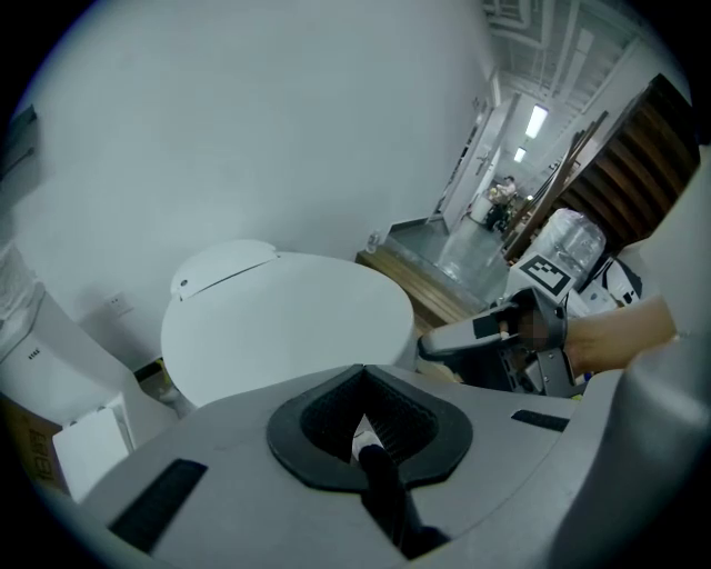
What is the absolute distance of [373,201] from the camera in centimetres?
100.8

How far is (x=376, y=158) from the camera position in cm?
77.5

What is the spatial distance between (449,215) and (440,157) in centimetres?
136.4

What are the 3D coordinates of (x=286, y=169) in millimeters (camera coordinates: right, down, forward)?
(-271, -413, 506)

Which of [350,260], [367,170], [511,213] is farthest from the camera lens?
[511,213]

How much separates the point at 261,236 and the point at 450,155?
191.2 cm

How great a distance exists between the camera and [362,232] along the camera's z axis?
113.9cm

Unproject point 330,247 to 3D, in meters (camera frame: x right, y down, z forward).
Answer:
(-0.184, -0.220, 0.975)

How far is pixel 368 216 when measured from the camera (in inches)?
41.71

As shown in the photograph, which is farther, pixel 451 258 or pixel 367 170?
pixel 451 258

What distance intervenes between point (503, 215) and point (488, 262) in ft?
10.65

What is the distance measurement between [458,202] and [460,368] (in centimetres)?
280.0

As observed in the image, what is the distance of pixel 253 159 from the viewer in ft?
1.33

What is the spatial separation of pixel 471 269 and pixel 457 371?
5.653 ft

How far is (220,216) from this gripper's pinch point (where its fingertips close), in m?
0.63

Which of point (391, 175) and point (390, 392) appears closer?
point (390, 392)

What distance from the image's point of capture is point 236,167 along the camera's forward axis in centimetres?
38.0

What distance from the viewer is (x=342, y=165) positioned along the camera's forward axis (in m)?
0.67

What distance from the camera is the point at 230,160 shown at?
0.35 metres

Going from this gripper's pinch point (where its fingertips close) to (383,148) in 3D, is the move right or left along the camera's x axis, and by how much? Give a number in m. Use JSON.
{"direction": "right", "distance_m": 0.113}

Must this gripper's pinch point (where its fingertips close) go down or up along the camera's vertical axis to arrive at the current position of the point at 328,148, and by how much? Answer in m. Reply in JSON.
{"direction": "up", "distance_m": 0.601}

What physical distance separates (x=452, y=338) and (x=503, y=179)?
5.83m

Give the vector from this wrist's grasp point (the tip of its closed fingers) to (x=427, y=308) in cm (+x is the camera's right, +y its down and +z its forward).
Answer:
(43.3, 10.9, 97.1)

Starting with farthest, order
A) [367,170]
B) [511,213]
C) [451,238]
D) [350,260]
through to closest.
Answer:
[511,213] → [451,238] → [350,260] → [367,170]

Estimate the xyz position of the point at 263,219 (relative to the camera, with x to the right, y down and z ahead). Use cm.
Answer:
(-37.1, -24.7, 56.5)

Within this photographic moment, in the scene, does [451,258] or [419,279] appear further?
[451,258]

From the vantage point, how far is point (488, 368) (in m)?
0.14
